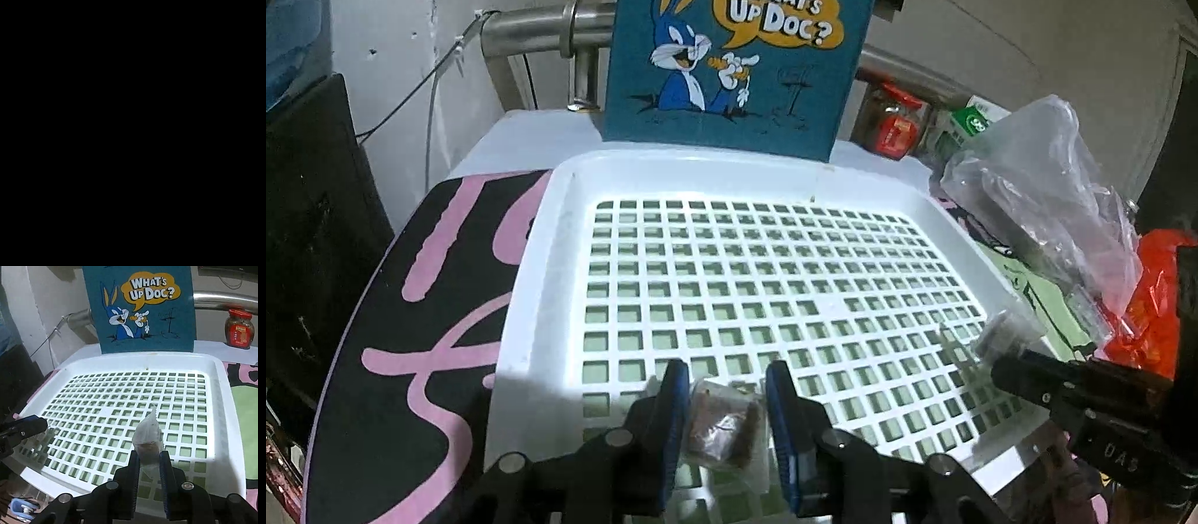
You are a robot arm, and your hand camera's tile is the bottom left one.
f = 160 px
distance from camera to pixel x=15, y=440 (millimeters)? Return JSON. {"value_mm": 134}
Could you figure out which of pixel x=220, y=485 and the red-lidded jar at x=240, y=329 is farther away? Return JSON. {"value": "red-lidded jar at x=240, y=329"}
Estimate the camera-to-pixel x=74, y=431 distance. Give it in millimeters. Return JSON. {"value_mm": 201}
